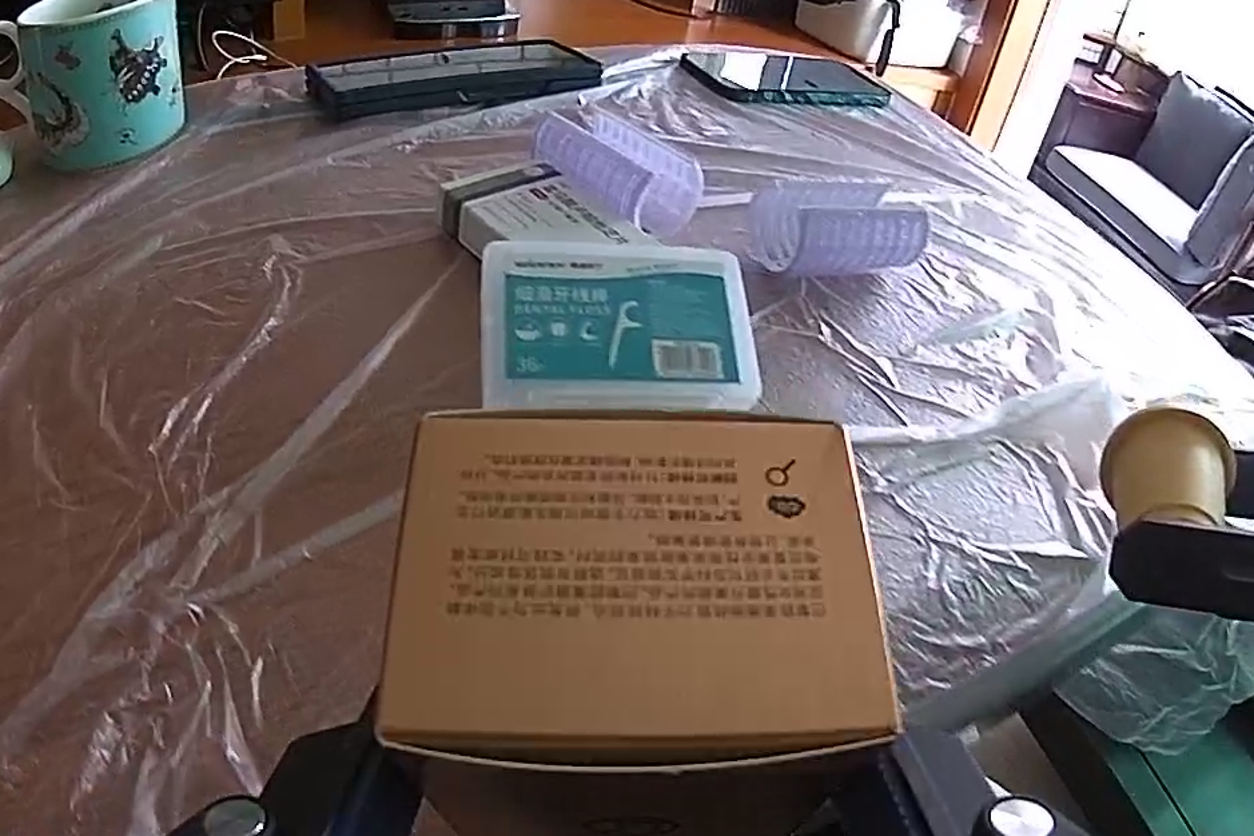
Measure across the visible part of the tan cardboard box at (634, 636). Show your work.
Real size ≈ 5.5 cm
Endpoints: (387, 633), (884, 640)
Size in pixels = √((884 - 387)² + (640 - 633)²) = 497 px
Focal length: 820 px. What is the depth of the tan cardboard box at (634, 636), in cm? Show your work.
Depth = focal length × real size / size in pixels = 820 × 5.5 / 497 = 9.1 cm
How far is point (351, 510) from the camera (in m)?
0.21
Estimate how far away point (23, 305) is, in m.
0.25
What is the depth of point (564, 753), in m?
0.08
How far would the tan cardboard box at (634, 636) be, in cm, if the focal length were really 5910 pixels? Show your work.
Depth = focal length × real size / size in pixels = 5910 × 5.5 / 497 = 65.4 cm
